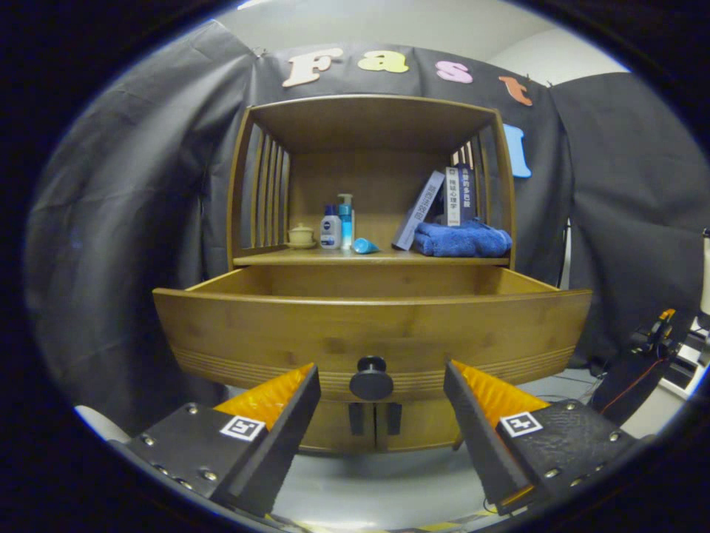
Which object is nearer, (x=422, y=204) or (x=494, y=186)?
(x=422, y=204)

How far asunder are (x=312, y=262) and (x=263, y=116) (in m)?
0.412

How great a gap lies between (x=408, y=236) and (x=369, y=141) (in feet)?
1.157

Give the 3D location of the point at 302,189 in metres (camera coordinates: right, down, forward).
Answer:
(-0.173, -0.278, 0.725)

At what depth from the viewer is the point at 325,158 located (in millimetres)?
712

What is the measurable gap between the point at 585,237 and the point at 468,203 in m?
0.851

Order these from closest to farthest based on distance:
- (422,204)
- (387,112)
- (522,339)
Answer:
(522,339), (387,112), (422,204)

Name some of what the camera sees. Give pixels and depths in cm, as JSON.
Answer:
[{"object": "countertop", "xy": [386, 257], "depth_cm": 40.0}, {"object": "folded blue towel", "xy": [461, 239], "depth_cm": 38.4}, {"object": "small cream jar", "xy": [301, 235], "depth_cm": 64.8}]

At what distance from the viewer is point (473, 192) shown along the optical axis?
53.3cm

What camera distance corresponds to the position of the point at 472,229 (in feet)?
1.294

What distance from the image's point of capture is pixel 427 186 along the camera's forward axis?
0.558m

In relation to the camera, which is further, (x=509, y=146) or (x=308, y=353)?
(x=509, y=146)

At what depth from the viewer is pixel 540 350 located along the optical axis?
0.606 ft

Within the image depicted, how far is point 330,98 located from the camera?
0.375m

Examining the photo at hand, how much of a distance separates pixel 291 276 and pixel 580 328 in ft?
1.621

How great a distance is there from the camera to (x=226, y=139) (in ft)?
2.382

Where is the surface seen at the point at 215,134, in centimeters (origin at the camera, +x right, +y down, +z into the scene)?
(-57.7, -60.1, 69.9)

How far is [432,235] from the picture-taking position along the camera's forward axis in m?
0.405
